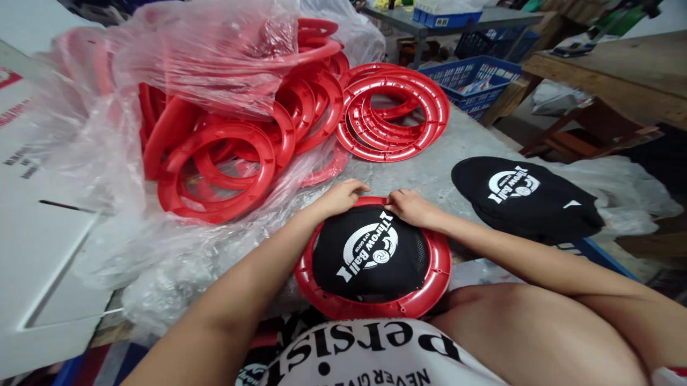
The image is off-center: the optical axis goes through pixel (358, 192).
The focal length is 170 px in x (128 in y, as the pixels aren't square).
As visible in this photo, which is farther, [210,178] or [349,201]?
[210,178]

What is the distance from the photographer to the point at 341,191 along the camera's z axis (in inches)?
12.04

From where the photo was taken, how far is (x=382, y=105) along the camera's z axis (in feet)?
2.20

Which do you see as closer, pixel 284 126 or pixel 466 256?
pixel 466 256

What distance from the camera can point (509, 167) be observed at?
446mm

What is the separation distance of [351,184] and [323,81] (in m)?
0.35

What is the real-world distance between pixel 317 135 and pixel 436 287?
0.48 meters

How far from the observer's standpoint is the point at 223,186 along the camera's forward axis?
0.42 m

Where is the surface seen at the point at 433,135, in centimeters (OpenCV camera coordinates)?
(21.5, -21.9, 48.7)

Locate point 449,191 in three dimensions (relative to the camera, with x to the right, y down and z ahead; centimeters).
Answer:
(22.7, -0.4, 42.4)

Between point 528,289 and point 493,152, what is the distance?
18.48 inches

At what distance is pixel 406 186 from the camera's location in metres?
0.44

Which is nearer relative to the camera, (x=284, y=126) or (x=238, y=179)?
(x=284, y=126)

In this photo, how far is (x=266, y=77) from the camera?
14.08 inches

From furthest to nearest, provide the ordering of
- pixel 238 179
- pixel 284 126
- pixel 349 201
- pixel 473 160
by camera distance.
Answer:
pixel 473 160
pixel 238 179
pixel 284 126
pixel 349 201

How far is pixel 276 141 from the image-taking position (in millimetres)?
453

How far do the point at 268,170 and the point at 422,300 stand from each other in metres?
0.41

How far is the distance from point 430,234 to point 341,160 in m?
0.32

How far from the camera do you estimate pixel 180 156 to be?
0.42 metres

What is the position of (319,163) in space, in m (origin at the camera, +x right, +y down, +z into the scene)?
(-0.100, -0.097, 0.430)

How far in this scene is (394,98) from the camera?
26.77 inches

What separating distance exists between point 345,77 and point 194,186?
25.60 inches

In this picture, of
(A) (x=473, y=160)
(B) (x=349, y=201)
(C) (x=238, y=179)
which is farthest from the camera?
(A) (x=473, y=160)
